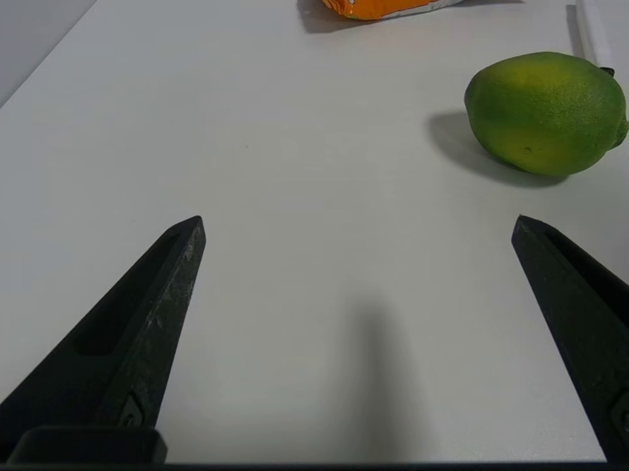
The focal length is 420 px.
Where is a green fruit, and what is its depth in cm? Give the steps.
Pixel: (547, 111)
Endpoints: (532, 53), (564, 176)
Apparent span = √((564 − 532)² + (176 − 53)²) = 127 px
Physical span ≈ 8.1 cm
Depth = focal length × physical span ÷ apparent span = 420 × 8.1 ÷ 127 = 26.8 cm
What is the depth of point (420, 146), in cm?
32.3
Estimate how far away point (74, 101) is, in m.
0.38
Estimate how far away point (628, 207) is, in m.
0.27
